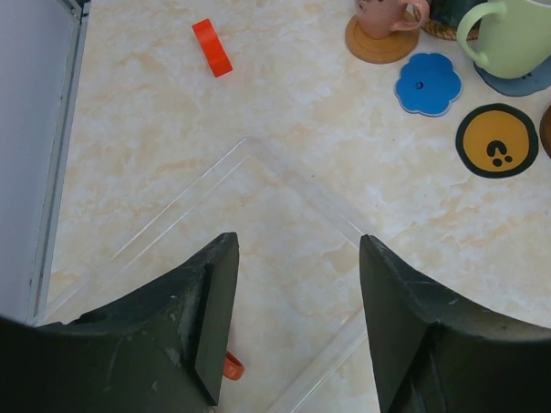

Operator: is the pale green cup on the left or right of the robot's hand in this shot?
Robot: right
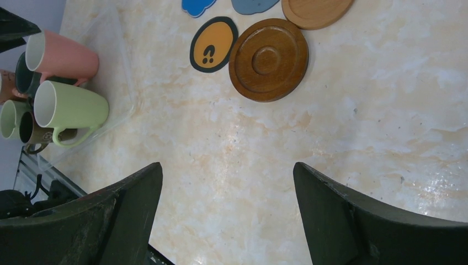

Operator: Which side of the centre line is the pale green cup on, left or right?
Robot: left
